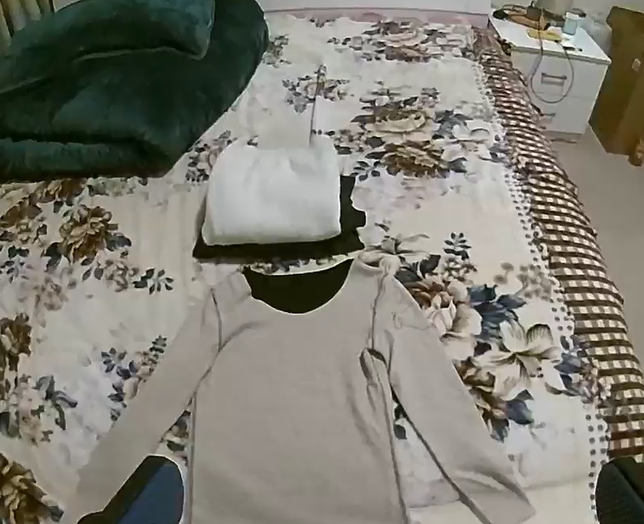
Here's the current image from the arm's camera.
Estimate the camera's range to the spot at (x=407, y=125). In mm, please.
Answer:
1189
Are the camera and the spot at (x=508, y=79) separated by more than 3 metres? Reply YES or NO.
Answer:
NO.
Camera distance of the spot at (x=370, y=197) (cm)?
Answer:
102.2
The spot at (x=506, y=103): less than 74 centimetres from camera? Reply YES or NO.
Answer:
NO.
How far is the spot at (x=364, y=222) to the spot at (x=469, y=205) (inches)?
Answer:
8.9
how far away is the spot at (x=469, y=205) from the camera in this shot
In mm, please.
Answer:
989
